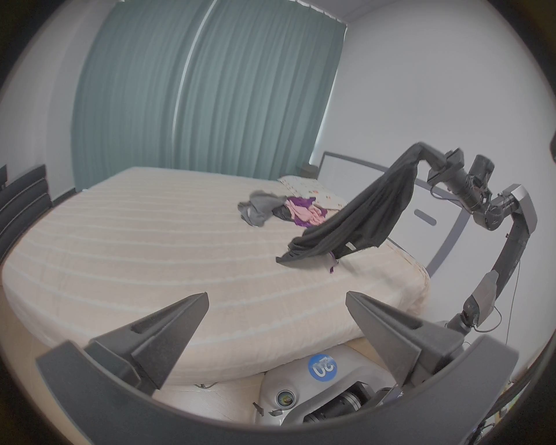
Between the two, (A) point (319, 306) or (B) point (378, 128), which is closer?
(A) point (319, 306)

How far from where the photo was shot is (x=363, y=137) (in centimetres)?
108.9

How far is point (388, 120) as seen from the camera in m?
0.839

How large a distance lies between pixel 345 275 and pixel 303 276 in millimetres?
172

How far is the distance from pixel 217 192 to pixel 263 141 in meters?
1.076

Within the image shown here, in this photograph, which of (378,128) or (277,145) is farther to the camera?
(277,145)

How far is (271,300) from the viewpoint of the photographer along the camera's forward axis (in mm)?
357

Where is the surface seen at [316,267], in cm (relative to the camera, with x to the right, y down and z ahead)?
(13.6, 15.9, 51.0)

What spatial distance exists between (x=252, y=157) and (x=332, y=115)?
1.086 meters

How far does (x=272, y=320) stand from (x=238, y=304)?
0.292ft

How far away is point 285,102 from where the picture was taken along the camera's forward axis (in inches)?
57.27

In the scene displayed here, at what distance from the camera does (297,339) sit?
284 mm

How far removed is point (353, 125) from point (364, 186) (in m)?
0.659

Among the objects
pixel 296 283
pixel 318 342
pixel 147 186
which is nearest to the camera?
pixel 318 342

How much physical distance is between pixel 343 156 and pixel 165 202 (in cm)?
147.6

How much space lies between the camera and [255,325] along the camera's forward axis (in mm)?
288

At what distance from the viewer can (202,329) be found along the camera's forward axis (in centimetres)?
24.6

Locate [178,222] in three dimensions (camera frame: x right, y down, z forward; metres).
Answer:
(-0.394, 0.000, 0.529)

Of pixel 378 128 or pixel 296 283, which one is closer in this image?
pixel 296 283

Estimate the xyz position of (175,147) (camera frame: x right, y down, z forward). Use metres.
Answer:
(-1.142, -0.840, 1.359)

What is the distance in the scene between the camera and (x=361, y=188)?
1.107 meters

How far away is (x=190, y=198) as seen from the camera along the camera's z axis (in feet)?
2.439

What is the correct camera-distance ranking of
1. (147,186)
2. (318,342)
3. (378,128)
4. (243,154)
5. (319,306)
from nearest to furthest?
1. (318,342)
2. (319,306)
3. (147,186)
4. (378,128)
5. (243,154)
